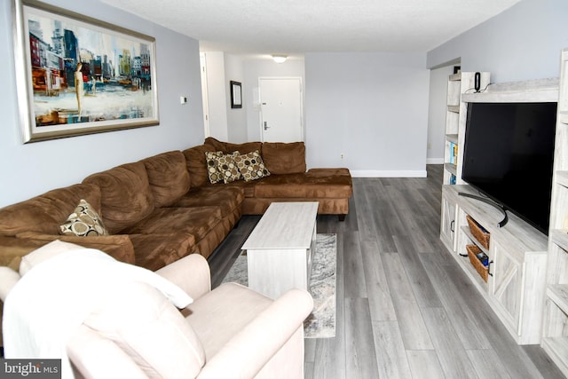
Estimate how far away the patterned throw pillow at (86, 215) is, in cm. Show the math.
Opposite edges: (60, 231), (107, 231)
Actual size: about 28.6 cm
Size in pixels = 107 - 60 = 47 px
Focal length: about 430 px
Distance = focal length * actual size / size in pixels = 430 * 28.6 / 47 = 261.7 cm
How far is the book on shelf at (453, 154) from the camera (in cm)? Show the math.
Opposite edges: (454, 143), (453, 164)
Actual size: about 21.0 cm
Size in pixels = sqrt((454 - 453)^2 + (164 - 143)^2) = 21 px
Distance = focal length * actual size / size in pixels = 430 * 21.0 / 21 = 430.0 cm
